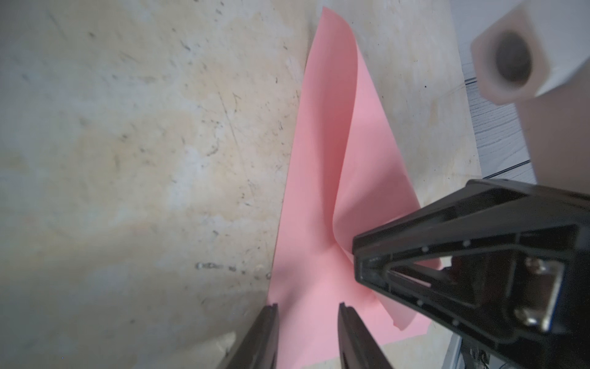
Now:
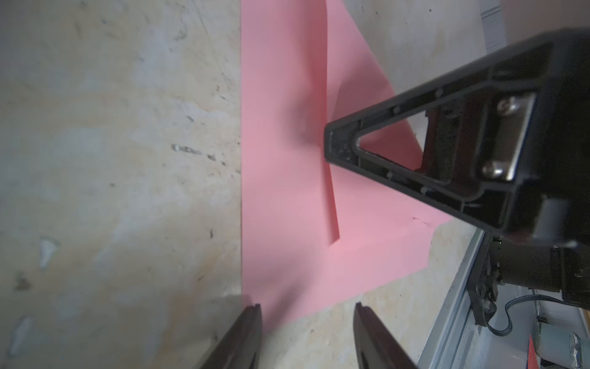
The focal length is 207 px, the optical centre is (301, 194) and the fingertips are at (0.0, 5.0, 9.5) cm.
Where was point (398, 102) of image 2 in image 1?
[426, 242]
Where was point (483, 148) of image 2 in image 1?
[513, 291]
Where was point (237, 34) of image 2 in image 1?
[263, 140]
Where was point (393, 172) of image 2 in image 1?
[422, 300]
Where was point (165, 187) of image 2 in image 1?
[185, 311]
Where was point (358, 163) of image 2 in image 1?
[388, 289]
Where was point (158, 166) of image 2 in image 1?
[180, 290]
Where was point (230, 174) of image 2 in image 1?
[248, 282]
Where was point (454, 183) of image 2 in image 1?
[483, 311]
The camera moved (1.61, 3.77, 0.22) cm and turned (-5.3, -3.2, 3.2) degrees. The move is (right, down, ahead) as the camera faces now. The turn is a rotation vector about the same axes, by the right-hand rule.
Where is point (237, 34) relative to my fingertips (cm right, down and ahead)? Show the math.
Same point in image 1: (263, 140)
Lens distortion: small
With the camera's turn undone = (263, 140) rotated by (5.3, 3.2, -3.2) degrees = (270, 122)
Parallax in y = 122 − 34 = 88 px
Pixels from centre = 122 − 194 = -72 px
Depth = (focal length × move down − pixels from centre × move ahead) ÷ parallax = (207 × 3.77 − (-72) × 0.22) ÷ 88 = (780.39 − (-15.84)) ÷ 88 = 796.23 ÷ 88 = 9.0 cm
Right of the camera ≈ -2.8 cm
Down from the camera ≈ -6.6 cm
From the fingertips = (right, down, depth) − fingertips = (-2.8, -6.6, 9.0) − (0.0, 5.0, 9.5) = (-2.8, -11.6, -0.5) cm
Is that point where the fingertips would close? no
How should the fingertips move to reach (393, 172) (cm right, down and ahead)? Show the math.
Same point in image 1: (422, 300)
Lens distortion: small, but non-square pixels can throw off triangulation
Depth ≈ 9.3 cm
Right of the camera = (x − centre x) × depth ÷ focal length = (393 − 301) × 9.3 ÷ 207 = 4.1 cm
Down from the camera = (y − centre y) × depth ÷ focal length = (172 − 194) × 9.3 ÷ 207 = -1.0 cm
From the fingertips = (right, down, depth) − fingertips = (4.1, -1.0, 9.3) − (0.0, 5.0, 9.5) = (4.1, -6.0, -0.2) cm
Is that point where the fingertips would close? no
